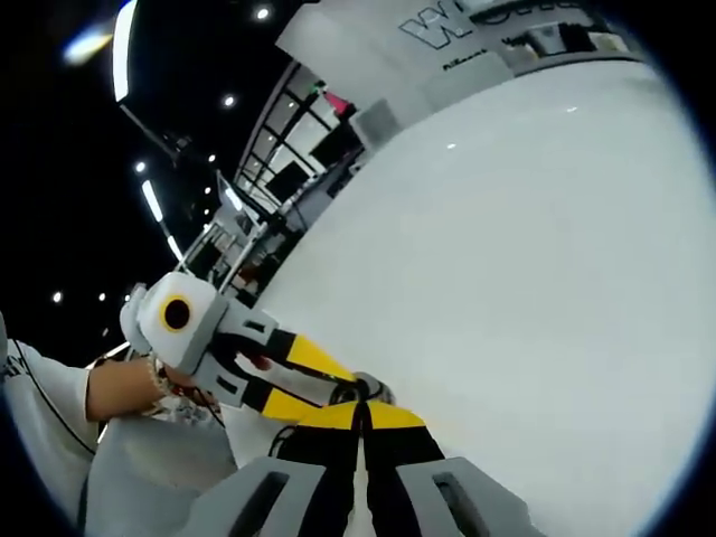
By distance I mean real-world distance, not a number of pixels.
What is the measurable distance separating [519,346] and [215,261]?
12.690 feet

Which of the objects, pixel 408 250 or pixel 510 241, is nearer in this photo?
pixel 510 241

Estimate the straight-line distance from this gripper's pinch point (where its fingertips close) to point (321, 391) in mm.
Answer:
78

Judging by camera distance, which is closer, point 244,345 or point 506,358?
point 506,358

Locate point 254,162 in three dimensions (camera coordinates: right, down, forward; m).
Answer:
(-2.169, -2.494, 4.004)

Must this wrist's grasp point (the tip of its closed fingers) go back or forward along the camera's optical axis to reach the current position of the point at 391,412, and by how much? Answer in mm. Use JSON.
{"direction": "back", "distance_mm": 35}

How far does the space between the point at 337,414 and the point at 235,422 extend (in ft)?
0.901

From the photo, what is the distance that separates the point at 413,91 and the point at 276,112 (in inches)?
97.59

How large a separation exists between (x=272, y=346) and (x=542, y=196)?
0.243 meters

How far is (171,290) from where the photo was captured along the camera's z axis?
131 mm

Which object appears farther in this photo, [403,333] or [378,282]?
[378,282]

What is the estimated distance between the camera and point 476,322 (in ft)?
0.429

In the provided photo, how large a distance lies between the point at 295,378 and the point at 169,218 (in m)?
4.579

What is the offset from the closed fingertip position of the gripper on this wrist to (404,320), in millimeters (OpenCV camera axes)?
(29, -35, 53)

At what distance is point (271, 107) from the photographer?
2752 millimetres

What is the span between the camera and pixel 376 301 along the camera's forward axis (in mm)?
219

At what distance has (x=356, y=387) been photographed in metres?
0.131

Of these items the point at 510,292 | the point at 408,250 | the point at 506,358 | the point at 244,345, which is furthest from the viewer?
the point at 408,250

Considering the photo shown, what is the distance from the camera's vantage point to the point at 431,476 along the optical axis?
0.046 metres

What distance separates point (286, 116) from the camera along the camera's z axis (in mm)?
2950

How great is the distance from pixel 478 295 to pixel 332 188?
2.106 meters

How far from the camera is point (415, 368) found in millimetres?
141

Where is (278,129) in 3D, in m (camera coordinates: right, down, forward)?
(-1.411, -2.654, 3.207)

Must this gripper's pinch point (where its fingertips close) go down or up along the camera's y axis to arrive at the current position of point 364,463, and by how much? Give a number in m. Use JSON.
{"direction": "down", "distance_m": 0.047}

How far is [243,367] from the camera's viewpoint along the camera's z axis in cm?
36.3

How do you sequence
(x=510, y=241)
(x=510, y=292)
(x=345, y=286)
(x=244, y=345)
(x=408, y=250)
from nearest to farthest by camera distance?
1. (x=510, y=292)
2. (x=510, y=241)
3. (x=244, y=345)
4. (x=408, y=250)
5. (x=345, y=286)

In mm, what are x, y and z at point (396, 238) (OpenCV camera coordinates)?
(42, -54, 270)
